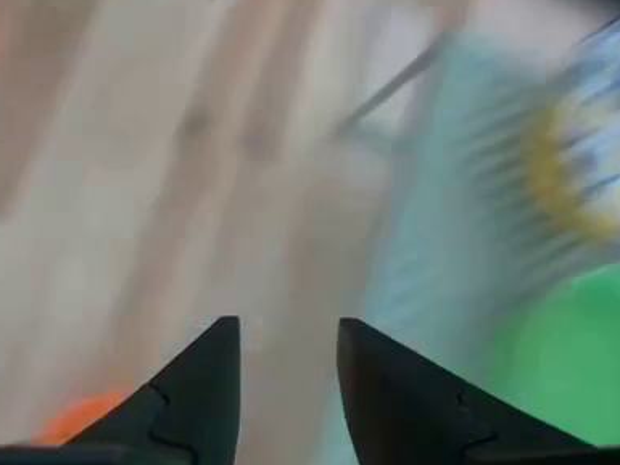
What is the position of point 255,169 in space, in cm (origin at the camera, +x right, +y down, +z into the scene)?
(-4.2, -4.7, 39.5)

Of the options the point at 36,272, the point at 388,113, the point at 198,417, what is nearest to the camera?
the point at 198,417

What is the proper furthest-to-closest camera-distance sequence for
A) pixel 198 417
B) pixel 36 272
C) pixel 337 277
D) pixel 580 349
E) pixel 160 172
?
1. pixel 337 277
2. pixel 160 172
3. pixel 36 272
4. pixel 580 349
5. pixel 198 417

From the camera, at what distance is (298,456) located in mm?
366

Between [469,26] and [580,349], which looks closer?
[580,349]

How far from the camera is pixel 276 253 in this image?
1.276 ft

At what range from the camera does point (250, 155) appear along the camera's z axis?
0.396m

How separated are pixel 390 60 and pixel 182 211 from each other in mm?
225

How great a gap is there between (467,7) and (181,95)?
0.928 ft

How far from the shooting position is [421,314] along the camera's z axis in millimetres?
269

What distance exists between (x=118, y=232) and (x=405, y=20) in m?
0.308

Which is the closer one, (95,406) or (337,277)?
(95,406)

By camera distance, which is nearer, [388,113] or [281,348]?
[281,348]

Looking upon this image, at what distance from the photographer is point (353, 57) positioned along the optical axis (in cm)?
44.7

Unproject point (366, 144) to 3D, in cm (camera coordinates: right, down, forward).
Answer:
(4.4, -7.1, 43.6)

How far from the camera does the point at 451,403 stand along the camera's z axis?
7.1 cm

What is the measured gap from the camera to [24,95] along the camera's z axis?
0.341 meters

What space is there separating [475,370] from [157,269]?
21.0 cm

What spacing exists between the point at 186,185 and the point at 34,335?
146 mm

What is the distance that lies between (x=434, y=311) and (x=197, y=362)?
209 millimetres

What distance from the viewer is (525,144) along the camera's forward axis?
315mm

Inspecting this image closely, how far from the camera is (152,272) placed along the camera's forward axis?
1.153 feet

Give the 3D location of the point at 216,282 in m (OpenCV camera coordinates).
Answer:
(-0.067, 0.036, 0.368)
